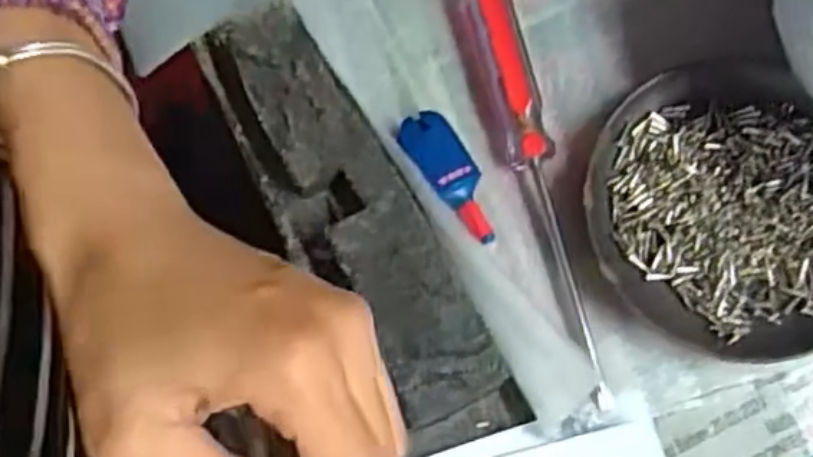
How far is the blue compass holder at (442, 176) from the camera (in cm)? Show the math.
Edges: (403, 120), (494, 238)
True span ≈ 5.9 cm
Apparent span = √((494 − 403)² + (238 − 120)²) = 149 px
Focal length ≈ 840 px
Distance = focal length × true span / apparent span = 840 × 5.9 / 149 = 33.3 cm
